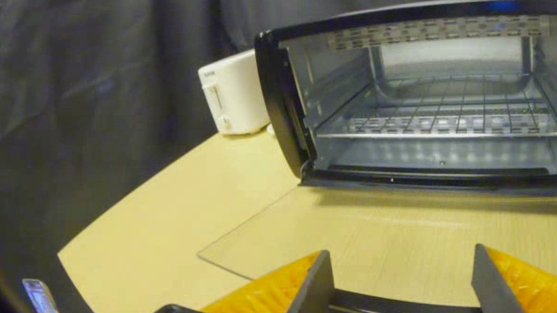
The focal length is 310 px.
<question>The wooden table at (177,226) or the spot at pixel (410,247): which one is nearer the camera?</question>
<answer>The spot at pixel (410,247)</answer>
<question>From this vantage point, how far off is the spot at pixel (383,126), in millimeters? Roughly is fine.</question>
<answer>354 millimeters</answer>
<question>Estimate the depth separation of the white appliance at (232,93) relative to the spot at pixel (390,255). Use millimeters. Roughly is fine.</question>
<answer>343 millimeters</answer>
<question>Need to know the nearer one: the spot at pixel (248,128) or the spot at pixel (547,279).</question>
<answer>The spot at pixel (547,279)</answer>
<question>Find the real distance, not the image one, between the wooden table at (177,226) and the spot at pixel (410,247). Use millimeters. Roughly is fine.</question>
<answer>306 millimeters</answer>
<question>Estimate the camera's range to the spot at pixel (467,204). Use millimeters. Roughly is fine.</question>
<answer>246 millimeters</answer>
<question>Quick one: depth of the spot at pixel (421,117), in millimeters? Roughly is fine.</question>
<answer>355 millimeters</answer>
